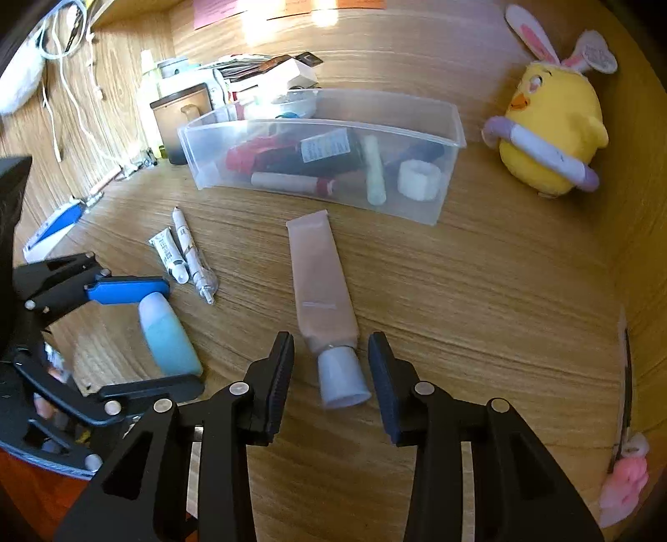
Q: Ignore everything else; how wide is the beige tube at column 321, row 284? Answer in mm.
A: 30 mm
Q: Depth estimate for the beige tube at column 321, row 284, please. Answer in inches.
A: 5.7 in
